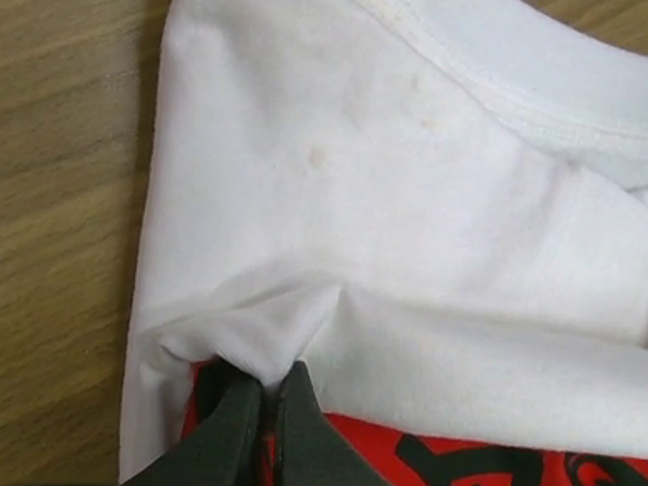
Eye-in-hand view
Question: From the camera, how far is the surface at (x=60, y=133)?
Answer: About 13.4 cm.

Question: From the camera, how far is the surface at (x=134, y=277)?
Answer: About 14.3 cm.

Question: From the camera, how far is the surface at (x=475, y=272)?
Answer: About 18.0 cm.

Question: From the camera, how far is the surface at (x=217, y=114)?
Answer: About 14.5 cm.

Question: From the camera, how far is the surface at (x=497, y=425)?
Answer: About 15.9 cm.

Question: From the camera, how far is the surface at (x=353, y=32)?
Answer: About 15.5 cm.

